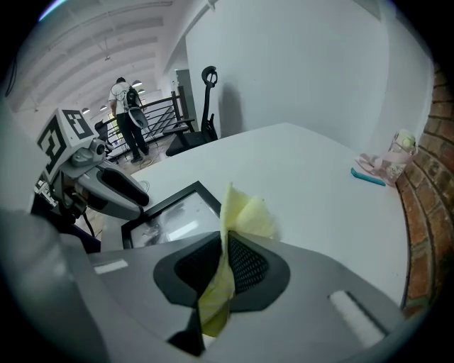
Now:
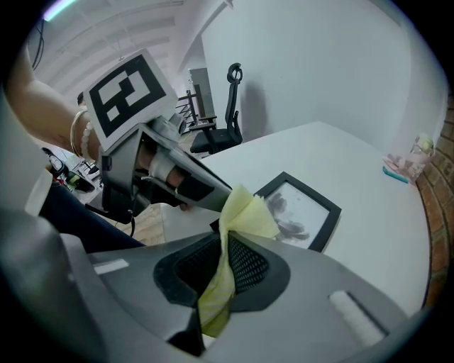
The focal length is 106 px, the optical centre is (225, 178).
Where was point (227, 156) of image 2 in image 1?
[165, 165]
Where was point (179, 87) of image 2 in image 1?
[165, 88]
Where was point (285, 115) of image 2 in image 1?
[258, 116]
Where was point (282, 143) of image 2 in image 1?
[225, 148]
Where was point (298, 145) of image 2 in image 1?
[241, 149]
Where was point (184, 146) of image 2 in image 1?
[163, 148]
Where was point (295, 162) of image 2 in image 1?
[224, 169]
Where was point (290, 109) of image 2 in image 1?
[263, 111]
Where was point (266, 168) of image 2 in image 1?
[190, 177]
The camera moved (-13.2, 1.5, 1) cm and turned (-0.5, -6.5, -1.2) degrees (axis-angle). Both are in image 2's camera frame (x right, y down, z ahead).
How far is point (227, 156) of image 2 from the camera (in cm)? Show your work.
In image 1: (165, 165)
Lens distortion: too large to triangulate
Estimated depth ≈ 26.3 cm
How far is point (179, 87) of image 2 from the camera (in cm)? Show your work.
In image 1: (165, 88)
Lens distortion: too large to triangulate
Estimated depth ≈ 303.3 cm
